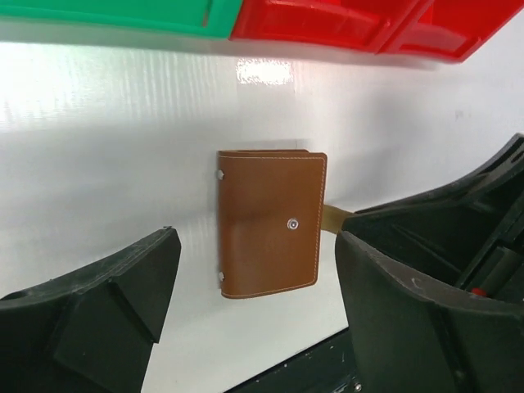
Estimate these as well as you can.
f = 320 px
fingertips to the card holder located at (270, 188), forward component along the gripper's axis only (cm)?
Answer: 6.2 centimeters
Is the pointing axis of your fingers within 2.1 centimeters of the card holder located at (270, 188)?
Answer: No
